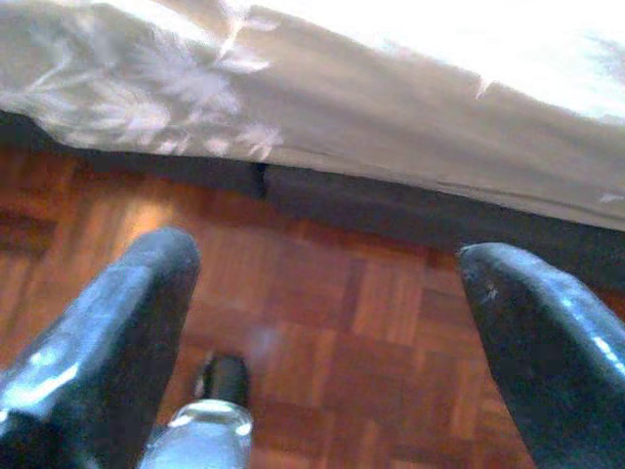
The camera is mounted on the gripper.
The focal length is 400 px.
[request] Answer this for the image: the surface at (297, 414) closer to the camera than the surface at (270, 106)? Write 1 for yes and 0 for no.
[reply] 0
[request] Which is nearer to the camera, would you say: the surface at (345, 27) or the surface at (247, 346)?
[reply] the surface at (345, 27)
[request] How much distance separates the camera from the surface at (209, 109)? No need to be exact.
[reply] 35cm
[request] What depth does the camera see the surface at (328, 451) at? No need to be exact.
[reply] 66cm
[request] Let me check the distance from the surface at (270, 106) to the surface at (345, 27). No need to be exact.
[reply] 12cm
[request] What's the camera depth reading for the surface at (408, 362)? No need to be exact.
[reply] 69cm
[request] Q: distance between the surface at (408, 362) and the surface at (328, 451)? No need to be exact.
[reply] 20cm
